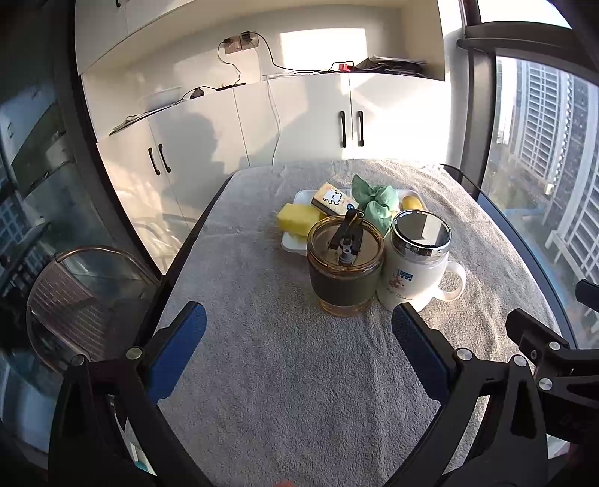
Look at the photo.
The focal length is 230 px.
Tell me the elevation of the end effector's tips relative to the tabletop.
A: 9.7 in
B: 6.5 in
B
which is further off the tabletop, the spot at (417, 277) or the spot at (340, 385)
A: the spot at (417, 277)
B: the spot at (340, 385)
A
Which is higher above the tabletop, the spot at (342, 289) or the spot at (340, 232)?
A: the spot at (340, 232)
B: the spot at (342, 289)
A
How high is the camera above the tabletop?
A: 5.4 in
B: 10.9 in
B
